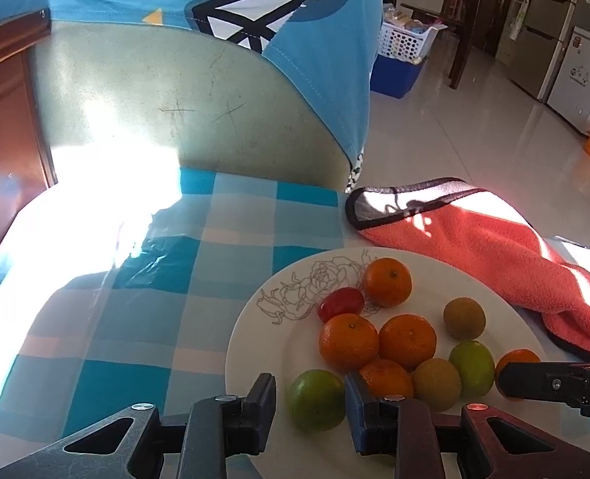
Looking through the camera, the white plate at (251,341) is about 20.3 centimetres away.
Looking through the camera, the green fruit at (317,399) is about 16.6 centimetres away.
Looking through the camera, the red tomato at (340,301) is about 22.1 centimetres away.
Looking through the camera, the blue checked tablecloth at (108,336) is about 20.8 centimetres away.
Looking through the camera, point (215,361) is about 20.5 centimetres away.
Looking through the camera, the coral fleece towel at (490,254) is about 28.2 centimetres away.
